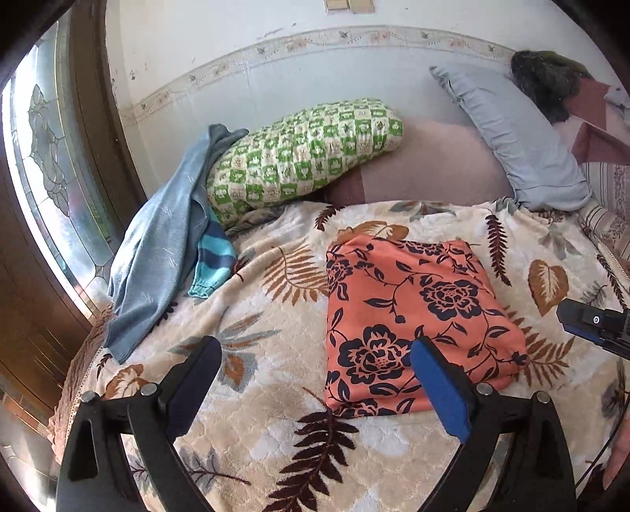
So how far away from us is the leaf-patterned blanket at 276,414 in this picture? Reply in plain English.
Its depth is about 0.224 m.

Quick check: how far is the surface at 213,467 from the green checked pillow at 303,158? Reply in plain English.
About 0.564 m.

What is the depth value of the surface at 421,297? Reply in plain English.
The depth is 0.274 m.

Measure the straight-line distance from the blue-grey garment at 158,252 to the surface at 421,297. Reply in plain English.
It's about 0.498 m.

Seen from the camera, which is farther off, the surface at 339,423 or the blue-grey garment at 158,252? Reply in plain English.
The blue-grey garment at 158,252 is deeper.

The folded orange floral cloth at 414,315 or the green checked pillow at 303,158, which one's closer? Reply in plain English.
It's the folded orange floral cloth.

Can you tell if the teal striped sleeve at 211,262 is closer to the camera than the surface at 213,467? Answer yes or no.
no

